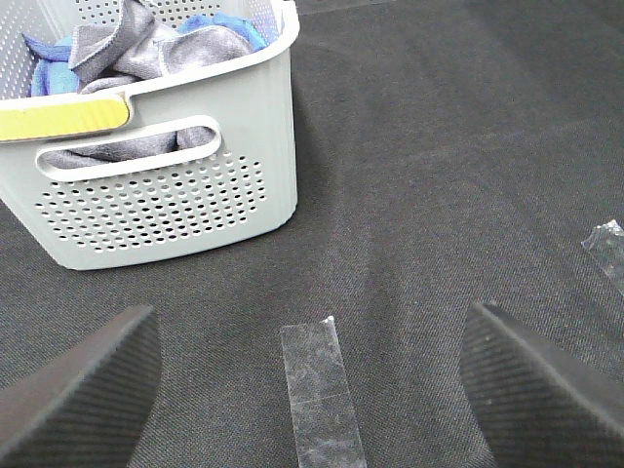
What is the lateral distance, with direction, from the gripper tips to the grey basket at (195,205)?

Left: 9 centimetres

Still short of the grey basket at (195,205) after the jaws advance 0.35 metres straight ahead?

No

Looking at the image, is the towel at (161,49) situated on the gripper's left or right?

Left

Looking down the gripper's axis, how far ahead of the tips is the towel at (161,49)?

37 centimetres

